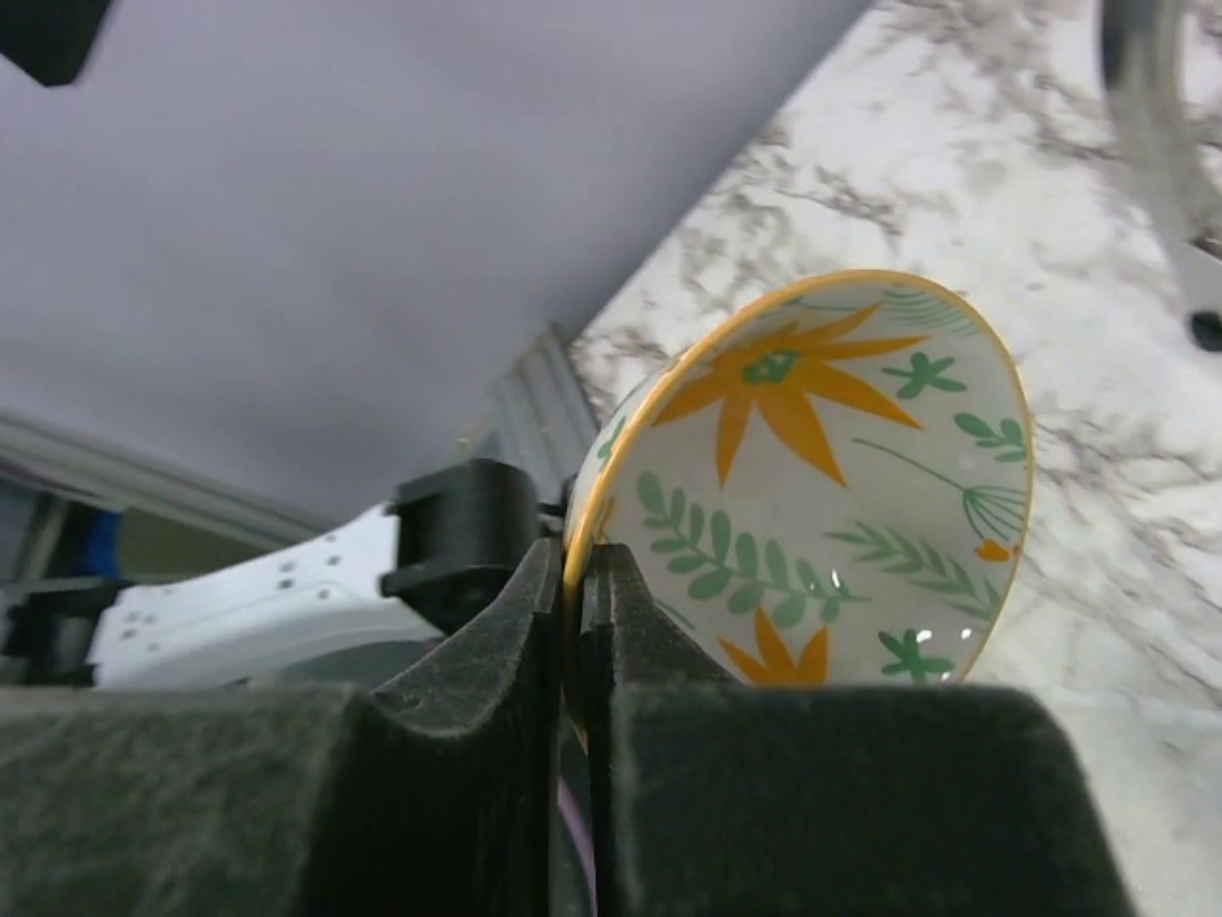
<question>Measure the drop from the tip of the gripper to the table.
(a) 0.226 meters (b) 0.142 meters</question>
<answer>(a) 0.226 meters</answer>
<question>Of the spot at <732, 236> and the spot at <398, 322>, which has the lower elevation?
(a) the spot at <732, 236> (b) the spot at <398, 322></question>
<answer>(a) the spot at <732, 236></answer>
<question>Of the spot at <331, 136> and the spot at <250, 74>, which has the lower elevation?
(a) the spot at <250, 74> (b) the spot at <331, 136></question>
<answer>(b) the spot at <331, 136></answer>
